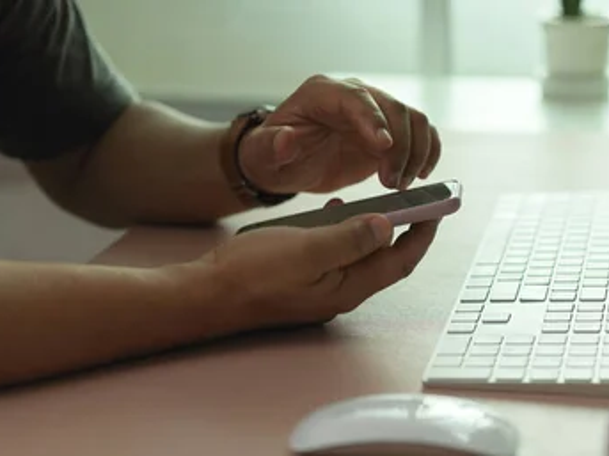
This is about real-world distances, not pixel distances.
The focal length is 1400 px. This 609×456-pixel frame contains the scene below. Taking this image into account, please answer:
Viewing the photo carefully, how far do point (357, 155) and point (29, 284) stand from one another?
0.37m

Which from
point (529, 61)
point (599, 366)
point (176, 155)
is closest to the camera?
point (599, 366)

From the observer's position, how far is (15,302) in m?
0.83

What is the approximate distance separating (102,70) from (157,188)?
15 centimetres

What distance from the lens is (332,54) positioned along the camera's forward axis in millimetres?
1902

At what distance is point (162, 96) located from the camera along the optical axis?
1839mm

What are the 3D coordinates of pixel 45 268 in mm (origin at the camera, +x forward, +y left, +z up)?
(854, 156, -25)

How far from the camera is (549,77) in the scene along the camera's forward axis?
1689mm

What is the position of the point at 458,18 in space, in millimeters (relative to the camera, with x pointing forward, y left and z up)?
(1866, -206, 280)

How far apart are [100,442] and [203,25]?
122 cm

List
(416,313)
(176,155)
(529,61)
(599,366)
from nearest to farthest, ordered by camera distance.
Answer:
(599,366), (416,313), (176,155), (529,61)

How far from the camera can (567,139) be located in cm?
145

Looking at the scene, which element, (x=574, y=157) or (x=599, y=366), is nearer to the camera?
(x=599, y=366)

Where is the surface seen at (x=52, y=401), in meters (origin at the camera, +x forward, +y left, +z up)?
(0.82, 0.14, -0.10)

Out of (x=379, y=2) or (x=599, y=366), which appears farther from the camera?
(x=379, y=2)

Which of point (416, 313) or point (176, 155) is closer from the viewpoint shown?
point (416, 313)

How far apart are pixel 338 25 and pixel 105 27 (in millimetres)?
319

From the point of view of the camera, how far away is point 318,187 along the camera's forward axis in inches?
45.3

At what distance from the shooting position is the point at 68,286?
85 cm

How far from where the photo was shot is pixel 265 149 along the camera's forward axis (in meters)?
1.12

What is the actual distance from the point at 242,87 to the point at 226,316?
1054mm

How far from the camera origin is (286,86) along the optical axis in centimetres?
191

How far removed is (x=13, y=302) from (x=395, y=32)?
1.14m
